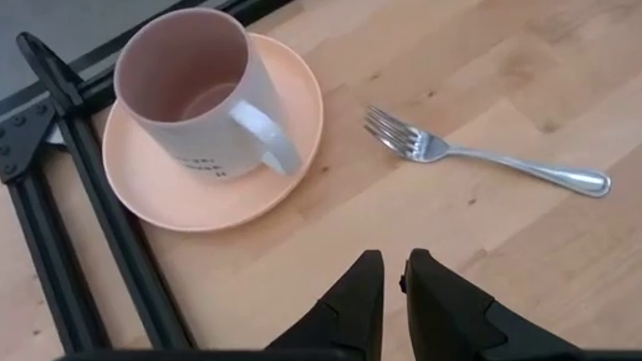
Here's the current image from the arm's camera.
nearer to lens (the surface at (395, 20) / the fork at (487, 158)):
the fork at (487, 158)
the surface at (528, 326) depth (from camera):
6.2 centimetres
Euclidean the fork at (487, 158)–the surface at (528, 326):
26.7 centimetres
